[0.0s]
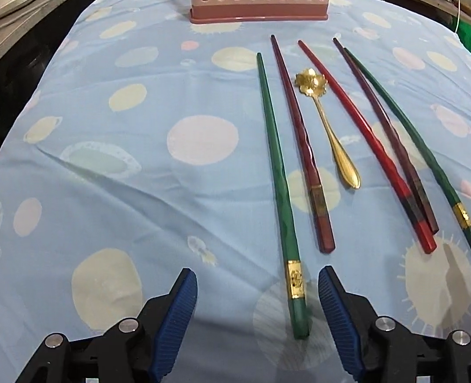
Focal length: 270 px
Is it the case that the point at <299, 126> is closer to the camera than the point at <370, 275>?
No.
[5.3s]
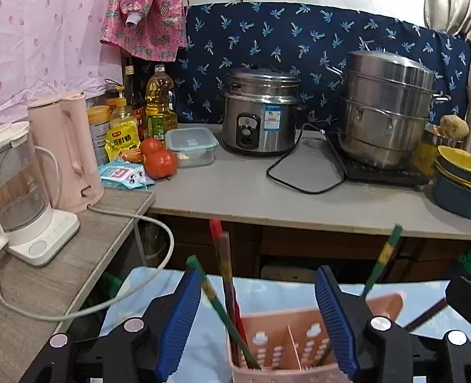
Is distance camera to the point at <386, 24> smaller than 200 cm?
Yes.
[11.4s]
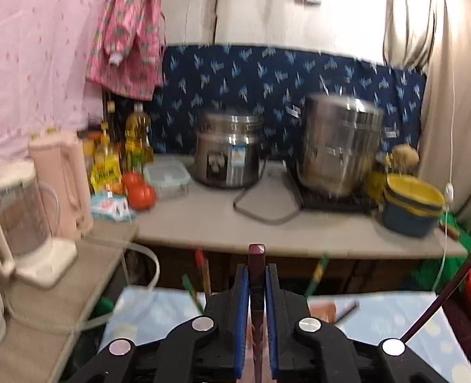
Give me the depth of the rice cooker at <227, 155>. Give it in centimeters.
89.6 cm from the camera.
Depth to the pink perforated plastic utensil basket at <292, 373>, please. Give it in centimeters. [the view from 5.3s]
About 18.0 cm.
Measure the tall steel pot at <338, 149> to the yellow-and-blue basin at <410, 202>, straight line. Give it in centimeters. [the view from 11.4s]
approx 28.1 cm
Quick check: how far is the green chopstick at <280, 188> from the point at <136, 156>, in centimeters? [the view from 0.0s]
I get 9.9 cm.
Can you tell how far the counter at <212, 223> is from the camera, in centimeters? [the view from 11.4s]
76.0 cm from the camera.
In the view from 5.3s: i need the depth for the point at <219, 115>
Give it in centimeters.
113.7 cm, roughly.
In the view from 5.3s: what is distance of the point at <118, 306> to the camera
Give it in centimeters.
Its depth is about 39.0 cm.
